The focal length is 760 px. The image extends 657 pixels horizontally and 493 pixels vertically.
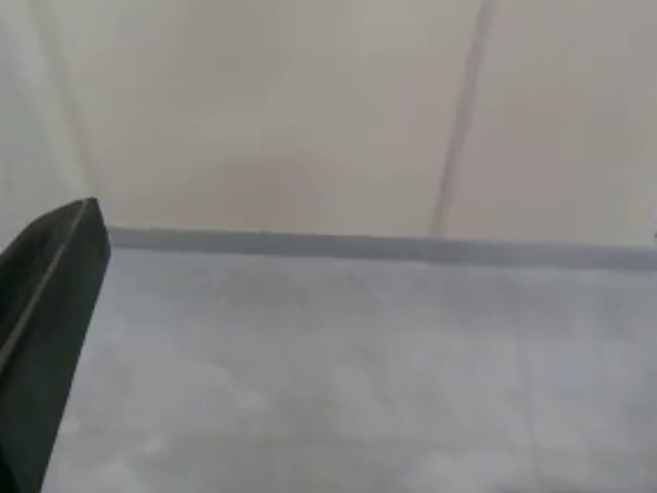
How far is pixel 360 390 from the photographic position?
3.010 ft

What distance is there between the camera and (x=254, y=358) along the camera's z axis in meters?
0.937

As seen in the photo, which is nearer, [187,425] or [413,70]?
[413,70]

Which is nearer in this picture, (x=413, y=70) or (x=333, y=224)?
(x=413, y=70)

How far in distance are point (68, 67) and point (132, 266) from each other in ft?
1.142

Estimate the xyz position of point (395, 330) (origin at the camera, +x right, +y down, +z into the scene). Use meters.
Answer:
(0.087, 0.109, 0.966)

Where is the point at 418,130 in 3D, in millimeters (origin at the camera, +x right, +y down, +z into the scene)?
(94, -122, 777)

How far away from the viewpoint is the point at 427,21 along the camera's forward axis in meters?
0.671

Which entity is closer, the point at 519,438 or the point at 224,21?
the point at 224,21

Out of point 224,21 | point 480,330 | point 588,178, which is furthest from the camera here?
point 480,330

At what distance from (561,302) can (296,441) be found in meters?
0.405

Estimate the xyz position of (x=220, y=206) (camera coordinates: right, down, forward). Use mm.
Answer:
(-129, -48, 880)

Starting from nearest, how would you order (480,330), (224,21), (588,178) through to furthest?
(224,21) < (588,178) < (480,330)

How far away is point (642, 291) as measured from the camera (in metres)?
1.013

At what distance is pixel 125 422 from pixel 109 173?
0.967ft

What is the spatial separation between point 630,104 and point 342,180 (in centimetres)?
31.4

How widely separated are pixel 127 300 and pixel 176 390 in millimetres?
148

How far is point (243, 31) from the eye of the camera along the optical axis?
0.684 metres

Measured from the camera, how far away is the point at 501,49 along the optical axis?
0.691 meters

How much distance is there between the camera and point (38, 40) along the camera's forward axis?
2.297 ft

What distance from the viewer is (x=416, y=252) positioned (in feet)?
3.323

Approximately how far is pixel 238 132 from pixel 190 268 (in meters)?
0.286

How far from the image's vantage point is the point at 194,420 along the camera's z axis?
0.885m
